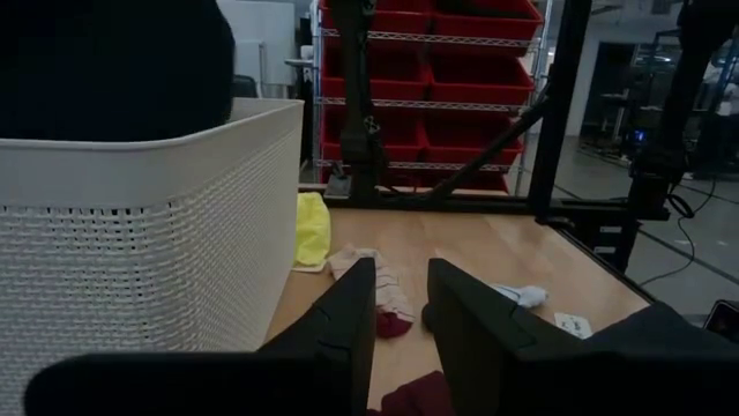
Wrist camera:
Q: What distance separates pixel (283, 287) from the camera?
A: I'd say 45.7 cm.
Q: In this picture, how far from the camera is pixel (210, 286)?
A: Looks like 21.3 cm.
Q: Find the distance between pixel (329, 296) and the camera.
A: 7.9 cm, roughly.
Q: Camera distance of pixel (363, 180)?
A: It's roughly 76.4 cm from the lens.
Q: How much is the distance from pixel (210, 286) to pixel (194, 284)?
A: approx 2.4 cm
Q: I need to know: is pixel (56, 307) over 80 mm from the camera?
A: Yes
